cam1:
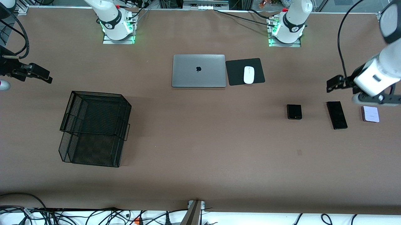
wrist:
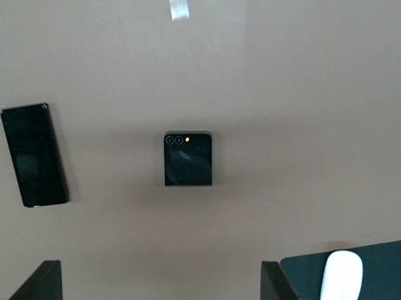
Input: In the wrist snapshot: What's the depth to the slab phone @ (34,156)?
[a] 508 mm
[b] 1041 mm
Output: a
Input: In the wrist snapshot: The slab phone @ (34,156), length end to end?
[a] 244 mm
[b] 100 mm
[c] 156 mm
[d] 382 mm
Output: c
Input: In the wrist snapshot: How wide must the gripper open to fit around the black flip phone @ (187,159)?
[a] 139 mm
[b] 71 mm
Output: b
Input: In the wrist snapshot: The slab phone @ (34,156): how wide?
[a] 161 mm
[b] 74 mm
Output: b
